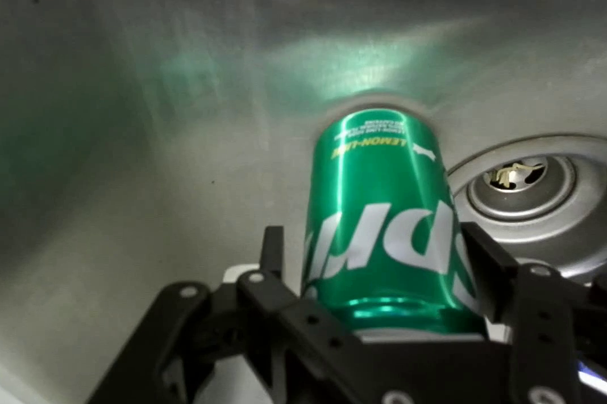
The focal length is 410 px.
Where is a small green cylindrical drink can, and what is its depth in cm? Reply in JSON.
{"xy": [387, 273], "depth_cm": 12.2}
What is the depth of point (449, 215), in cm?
14.3
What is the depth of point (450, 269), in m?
0.13
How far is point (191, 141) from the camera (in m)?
0.19
